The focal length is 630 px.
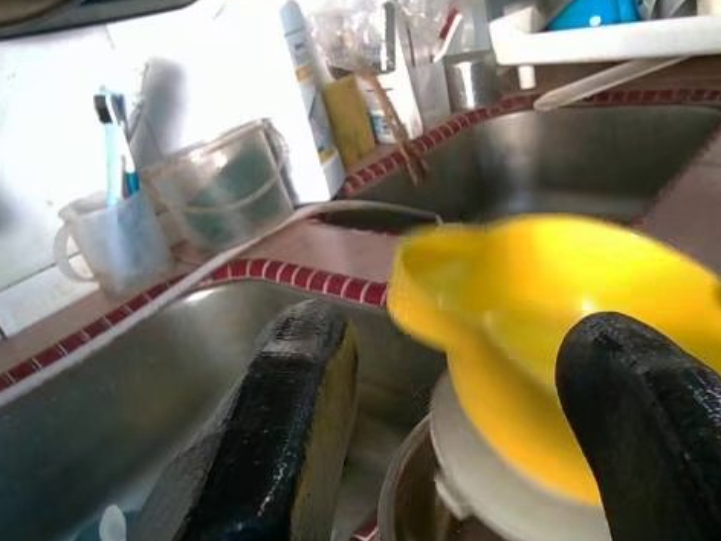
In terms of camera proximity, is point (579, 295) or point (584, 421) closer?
point (584, 421)

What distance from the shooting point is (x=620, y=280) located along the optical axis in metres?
0.246

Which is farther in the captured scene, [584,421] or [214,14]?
[214,14]

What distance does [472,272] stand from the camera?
23.6 cm

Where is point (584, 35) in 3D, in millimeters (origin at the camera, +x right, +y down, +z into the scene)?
(283, -297, 761)

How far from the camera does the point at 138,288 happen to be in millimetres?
558

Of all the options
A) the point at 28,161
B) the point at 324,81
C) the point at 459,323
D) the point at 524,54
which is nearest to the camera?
the point at 459,323

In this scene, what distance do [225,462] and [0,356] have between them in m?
0.530

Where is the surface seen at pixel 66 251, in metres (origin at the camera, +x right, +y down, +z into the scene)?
(-0.257, -0.016, 0.566)

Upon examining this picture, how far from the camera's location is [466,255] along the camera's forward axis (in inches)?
9.28

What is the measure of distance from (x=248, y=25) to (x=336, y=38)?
0.156 meters

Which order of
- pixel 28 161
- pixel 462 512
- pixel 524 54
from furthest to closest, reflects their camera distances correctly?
pixel 524 54
pixel 28 161
pixel 462 512

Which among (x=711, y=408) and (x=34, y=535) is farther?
(x=34, y=535)

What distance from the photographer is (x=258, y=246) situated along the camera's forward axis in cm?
58.1

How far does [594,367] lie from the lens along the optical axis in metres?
0.090

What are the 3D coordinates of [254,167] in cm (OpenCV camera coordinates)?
(-9.2, -9.0, 55.5)

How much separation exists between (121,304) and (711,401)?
0.539 m

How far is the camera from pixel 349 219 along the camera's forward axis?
665 millimetres

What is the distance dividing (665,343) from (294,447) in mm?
54

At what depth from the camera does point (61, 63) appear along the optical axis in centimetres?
55.0

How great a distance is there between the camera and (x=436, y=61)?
2.602 ft

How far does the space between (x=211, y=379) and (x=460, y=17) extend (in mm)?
541
